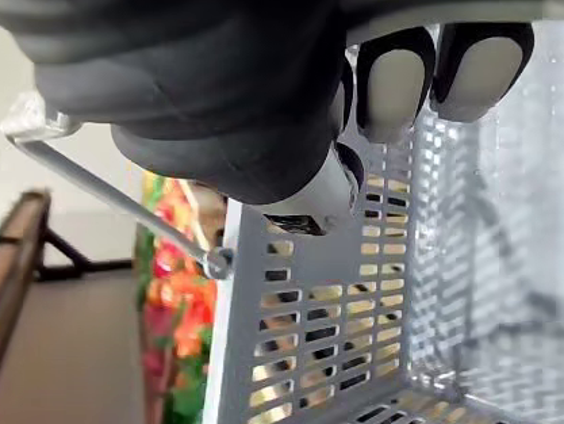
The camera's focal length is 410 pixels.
Estimate depth: the point at 394,351. Report lengths in centimeters. Roughly is fine. -> 34
Could you estimate how far the point at 277,347 is from the camera? Report lengths in centimeters. Roughly is fine. -> 28
What's the distance from my viewpoint to the point at 304,134? Report lengths in centimeters. Roughly is fine. -> 7
So which is further, the point at 543,212 or the point at 288,161? -> point at 543,212
Report the depth value at the point at 317,34. Report lengths in centimeters. Roughly is fine. -> 6
Quick check: how far is the point at 317,34 from the point at 171,136? Report lengths in centimeters. Roughly is fine. -> 3
